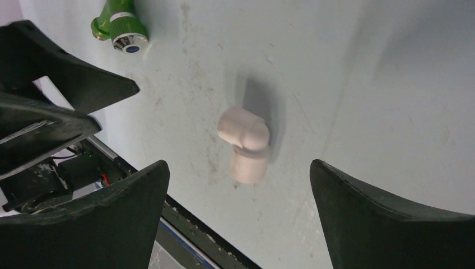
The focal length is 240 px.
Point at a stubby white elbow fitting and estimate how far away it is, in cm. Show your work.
Location: (243, 130)
Edge pixels: (236, 107), (258, 182)
Span in pixels = sqrt((258 - 236)**2 + (182 - 107)**2) = 78 px
True span ~ 7.1 cm
Distance from the camera = focal length * true span / span in pixels = 240 * 7.1 / 78 = 21.8 cm
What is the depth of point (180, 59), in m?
0.267
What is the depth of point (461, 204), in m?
0.155
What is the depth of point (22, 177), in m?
0.386
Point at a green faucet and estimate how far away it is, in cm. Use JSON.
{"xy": [117, 25], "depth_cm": 26.1}
